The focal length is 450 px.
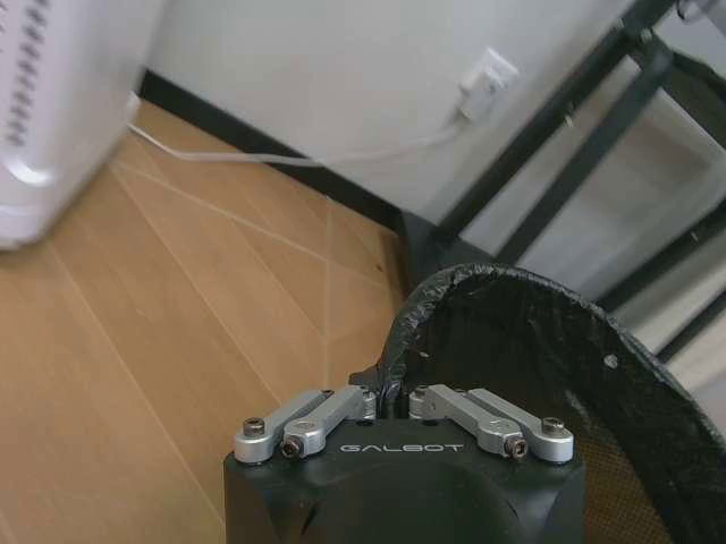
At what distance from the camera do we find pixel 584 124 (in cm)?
94.9

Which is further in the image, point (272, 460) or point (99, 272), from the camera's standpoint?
point (99, 272)

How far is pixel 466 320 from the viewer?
0.918 ft

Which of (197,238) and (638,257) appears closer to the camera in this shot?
(197,238)

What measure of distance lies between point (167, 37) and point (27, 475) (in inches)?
29.35

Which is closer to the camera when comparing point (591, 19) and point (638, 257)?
point (591, 19)

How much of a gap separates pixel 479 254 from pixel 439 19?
509 millimetres

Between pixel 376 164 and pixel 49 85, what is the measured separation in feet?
2.260

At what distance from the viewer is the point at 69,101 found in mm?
392

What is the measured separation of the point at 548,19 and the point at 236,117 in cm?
62.3

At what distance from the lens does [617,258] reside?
1199mm

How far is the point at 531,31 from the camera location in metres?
0.829

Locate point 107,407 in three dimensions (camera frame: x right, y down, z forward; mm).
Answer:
(-261, 131, 450)

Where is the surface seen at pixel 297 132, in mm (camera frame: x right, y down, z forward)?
(-140, -304, 931)

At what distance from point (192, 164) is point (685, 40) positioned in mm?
964

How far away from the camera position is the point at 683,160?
101.7 cm

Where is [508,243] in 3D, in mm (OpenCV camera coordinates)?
(242, -59, 754)

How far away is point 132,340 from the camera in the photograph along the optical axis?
515 millimetres

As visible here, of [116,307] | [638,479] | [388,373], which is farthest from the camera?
[116,307]

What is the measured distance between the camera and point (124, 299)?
54.7 centimetres

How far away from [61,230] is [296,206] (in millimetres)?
446

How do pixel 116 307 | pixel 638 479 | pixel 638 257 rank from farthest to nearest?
1. pixel 638 257
2. pixel 116 307
3. pixel 638 479

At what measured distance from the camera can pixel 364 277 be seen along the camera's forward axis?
0.888m
